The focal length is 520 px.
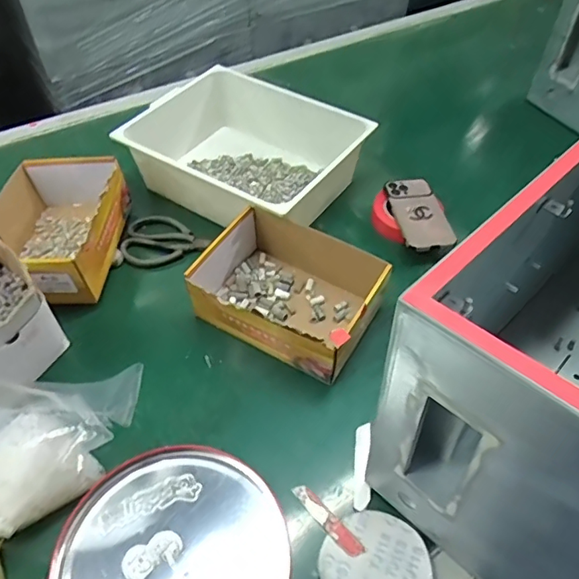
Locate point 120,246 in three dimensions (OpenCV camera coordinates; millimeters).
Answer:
(-271, -69, 838)

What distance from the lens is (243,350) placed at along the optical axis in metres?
0.721

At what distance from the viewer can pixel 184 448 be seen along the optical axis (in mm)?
632

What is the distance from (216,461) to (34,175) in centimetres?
55.8

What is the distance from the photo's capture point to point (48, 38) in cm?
109.3

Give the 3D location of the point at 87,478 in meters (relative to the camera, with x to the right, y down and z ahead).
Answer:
(-0.230, 0.215, 0.597)

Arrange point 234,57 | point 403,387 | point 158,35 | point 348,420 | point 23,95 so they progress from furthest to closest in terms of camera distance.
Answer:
point 23,95 > point 234,57 > point 158,35 > point 348,420 > point 403,387

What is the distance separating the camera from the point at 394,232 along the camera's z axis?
0.837m

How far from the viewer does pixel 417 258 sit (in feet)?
2.640

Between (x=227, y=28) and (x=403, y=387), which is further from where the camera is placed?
(x=227, y=28)

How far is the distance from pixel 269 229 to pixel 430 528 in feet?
1.472

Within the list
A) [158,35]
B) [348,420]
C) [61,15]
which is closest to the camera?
[348,420]

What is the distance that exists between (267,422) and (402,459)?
8.97 inches

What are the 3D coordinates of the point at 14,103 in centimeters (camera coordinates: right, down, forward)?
(-110.2, -74.8, 210.4)

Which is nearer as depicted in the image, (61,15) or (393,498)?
(393,498)

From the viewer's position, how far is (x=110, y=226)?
0.793 metres

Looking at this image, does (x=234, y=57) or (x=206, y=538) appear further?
(x=234, y=57)

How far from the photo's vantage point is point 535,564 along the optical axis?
1.417 ft

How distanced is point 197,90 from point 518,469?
0.807m

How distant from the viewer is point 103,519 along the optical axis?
0.581m

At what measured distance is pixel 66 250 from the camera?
0.824m

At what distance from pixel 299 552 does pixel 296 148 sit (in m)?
0.714

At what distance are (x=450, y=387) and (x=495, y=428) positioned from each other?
42mm
